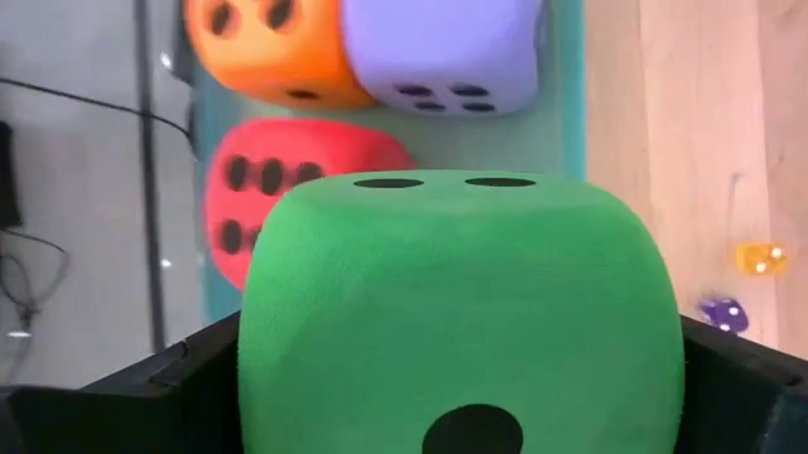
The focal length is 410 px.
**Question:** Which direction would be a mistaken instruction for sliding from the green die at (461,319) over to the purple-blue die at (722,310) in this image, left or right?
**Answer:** left

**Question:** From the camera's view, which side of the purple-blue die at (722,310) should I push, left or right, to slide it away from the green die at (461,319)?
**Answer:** left

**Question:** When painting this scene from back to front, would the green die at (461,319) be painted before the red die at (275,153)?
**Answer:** no

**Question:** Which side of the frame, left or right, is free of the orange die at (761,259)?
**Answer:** left

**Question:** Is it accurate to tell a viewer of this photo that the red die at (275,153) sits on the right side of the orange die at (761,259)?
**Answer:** no

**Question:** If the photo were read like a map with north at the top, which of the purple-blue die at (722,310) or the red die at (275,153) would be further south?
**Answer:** the purple-blue die

